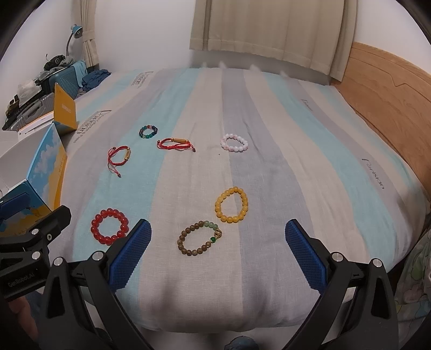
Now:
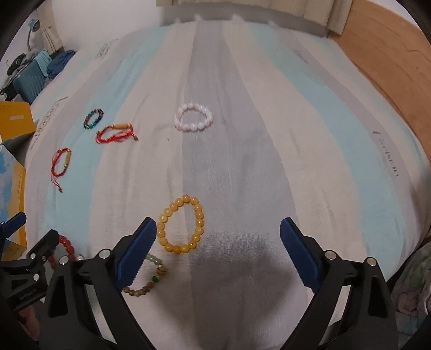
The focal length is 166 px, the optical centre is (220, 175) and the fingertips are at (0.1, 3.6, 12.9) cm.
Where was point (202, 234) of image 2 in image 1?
[247, 211]
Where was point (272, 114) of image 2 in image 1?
[287, 146]
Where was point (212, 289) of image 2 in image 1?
[255, 248]
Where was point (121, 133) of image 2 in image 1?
[182, 144]
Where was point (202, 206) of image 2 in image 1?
[246, 194]
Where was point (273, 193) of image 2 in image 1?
[291, 191]
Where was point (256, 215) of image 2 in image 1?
[281, 203]
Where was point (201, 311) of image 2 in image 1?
[247, 265]
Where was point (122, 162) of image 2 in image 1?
[185, 163]
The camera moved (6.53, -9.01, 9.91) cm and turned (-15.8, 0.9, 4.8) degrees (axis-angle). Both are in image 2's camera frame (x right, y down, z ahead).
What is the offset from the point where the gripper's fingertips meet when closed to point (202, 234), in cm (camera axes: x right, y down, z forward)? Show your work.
Match in image 1: (247, 211)
Lens distortion: small
With the camera's turn undone = (247, 211) rotated by (15.8, -0.9, -4.8) degrees = (245, 162)
Disparity in y = 162 - 234 = -72 px
Pixels from centre = 162 - 175 = -13 px
Depth = (focal length · move down - pixels from centre · move ahead) / disparity = (166 · (-9.01) - (-13) · 9.91) / (-72) = (-1495.66 - (-128.83)) / (-72) = -1366.83 / (-72) = 19.0 cm
Right of the camera ≈ -2.1 cm
Down from the camera ≈ 7.0 cm
Offset = (right, down, depth) - fingertips = (-2.1, 7.0, 19.0) - (0.1, 3.6, 12.9) = (-2.2, 3.4, 6.1) cm
Is that point where the fingertips would close? no
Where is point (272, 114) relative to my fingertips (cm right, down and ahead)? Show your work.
Match in image 1: (287, 146)
Lens distortion: too large to triangulate
Estimated depth ≈ 29.3 cm
Right of the camera ≈ 10.1 cm
Down from the camera ≈ -11.8 cm
Offset = (right, down, depth) - fingertips = (10.1, -11.8, 29.3) - (0.1, 3.6, 12.9) = (10.0, -15.4, 16.4) cm
Is that point where the fingertips would close? no
